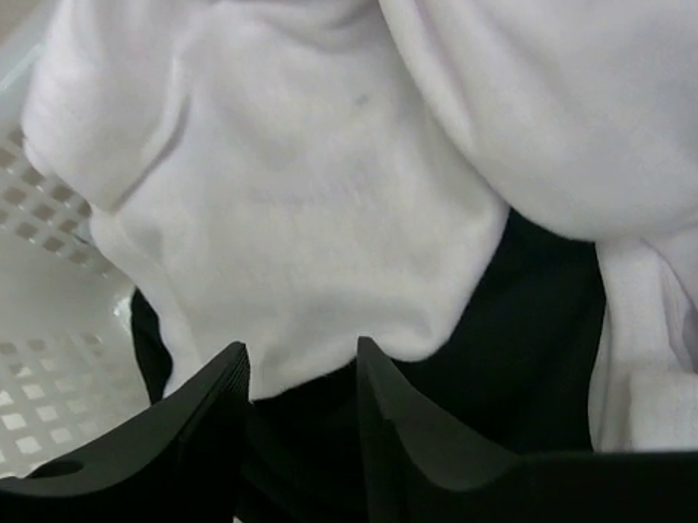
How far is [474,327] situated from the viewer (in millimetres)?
165

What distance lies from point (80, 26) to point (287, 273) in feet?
0.338

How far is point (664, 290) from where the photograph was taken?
150 mm

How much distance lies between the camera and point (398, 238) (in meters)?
0.161

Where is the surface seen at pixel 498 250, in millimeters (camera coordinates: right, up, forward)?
(41, 3, 165)

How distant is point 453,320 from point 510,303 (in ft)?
0.058

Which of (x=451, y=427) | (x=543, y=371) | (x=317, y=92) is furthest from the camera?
(x=317, y=92)

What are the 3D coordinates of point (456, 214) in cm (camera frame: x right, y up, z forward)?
(2.7, 1.2, 15.3)

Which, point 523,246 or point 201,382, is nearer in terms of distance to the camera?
point 201,382

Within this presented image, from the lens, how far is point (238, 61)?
0.194 meters

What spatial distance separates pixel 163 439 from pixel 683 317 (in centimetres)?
12.8

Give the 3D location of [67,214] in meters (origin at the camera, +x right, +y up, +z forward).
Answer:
(-0.111, 0.018, 0.228)

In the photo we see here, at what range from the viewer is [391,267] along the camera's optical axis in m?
0.161

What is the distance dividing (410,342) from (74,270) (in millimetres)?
164

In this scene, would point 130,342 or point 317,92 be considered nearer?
point 317,92

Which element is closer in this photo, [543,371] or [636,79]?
[636,79]

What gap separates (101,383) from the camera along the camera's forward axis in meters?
0.241

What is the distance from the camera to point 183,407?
100mm

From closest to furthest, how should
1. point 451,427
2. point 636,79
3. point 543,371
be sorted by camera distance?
point 451,427
point 636,79
point 543,371

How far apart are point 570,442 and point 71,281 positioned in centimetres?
20.6

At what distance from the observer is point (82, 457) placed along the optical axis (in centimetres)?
7.9

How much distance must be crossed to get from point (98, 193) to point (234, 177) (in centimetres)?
5.0

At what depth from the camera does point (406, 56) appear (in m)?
0.134
